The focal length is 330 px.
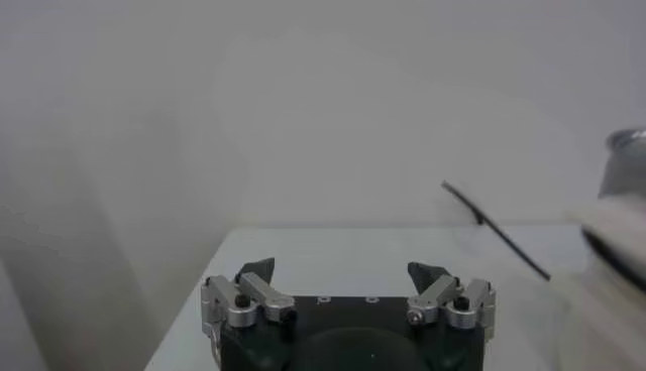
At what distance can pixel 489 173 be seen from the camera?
54.8 centimetres

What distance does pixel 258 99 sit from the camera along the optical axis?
505mm

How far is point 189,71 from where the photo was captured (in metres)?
0.487

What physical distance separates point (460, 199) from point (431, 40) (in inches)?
10.30

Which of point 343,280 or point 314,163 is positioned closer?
point 343,280

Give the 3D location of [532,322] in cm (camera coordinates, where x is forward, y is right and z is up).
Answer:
(35.7, 22.6, -14.7)

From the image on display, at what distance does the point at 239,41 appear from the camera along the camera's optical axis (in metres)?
0.467

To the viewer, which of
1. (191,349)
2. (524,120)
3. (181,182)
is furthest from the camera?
(181,182)

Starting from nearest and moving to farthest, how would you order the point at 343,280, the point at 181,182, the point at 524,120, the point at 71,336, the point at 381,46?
the point at 343,280, the point at 381,46, the point at 524,120, the point at 181,182, the point at 71,336

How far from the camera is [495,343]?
33.1cm

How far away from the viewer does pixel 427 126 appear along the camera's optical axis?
519mm

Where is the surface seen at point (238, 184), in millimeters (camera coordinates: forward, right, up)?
(556, -144, 3)

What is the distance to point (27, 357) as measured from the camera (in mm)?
477

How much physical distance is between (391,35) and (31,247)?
2.362ft

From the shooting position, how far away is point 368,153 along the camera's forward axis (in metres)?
0.537

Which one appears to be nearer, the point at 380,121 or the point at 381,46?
the point at 381,46

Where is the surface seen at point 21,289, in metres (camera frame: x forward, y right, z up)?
(0.639, -0.588, -0.200)

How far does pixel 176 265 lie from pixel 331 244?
31.0 centimetres

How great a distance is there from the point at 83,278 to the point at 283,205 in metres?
0.415

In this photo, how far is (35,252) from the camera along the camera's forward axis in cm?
60.5

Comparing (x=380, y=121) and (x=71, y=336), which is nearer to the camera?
(x=380, y=121)

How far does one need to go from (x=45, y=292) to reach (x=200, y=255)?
32.7cm

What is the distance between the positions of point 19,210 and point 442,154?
2.398 feet
